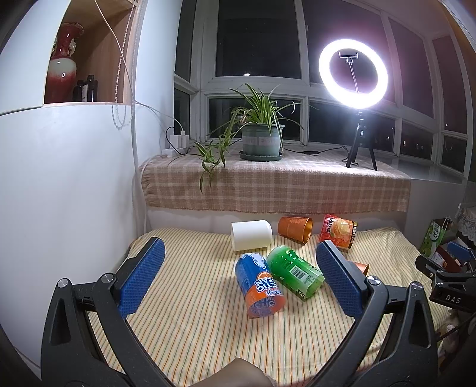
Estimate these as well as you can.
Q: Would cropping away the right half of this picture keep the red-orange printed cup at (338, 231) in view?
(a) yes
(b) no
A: b
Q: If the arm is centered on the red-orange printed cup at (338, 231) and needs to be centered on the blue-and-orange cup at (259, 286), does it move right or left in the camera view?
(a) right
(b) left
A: b
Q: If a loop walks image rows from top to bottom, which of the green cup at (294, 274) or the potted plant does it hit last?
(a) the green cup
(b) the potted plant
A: a
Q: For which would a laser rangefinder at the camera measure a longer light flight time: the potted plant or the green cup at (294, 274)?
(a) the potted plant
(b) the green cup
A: a
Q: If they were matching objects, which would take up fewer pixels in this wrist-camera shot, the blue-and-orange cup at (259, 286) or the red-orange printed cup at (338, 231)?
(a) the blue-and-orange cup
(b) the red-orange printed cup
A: b
